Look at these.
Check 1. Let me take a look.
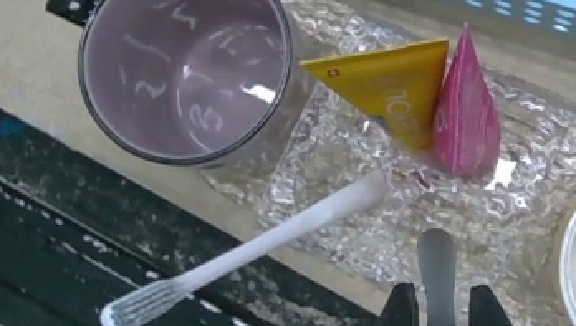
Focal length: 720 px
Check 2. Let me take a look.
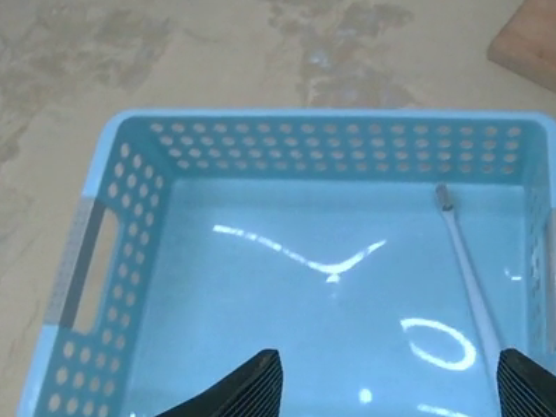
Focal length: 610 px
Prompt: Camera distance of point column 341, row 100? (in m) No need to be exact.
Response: 0.49

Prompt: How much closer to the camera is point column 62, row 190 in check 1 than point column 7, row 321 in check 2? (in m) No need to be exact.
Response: 0.06

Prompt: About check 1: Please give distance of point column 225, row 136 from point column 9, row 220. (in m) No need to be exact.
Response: 0.13

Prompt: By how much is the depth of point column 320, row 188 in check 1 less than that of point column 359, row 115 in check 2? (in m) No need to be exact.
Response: 0.09

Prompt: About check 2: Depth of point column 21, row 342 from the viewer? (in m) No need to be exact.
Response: 0.47

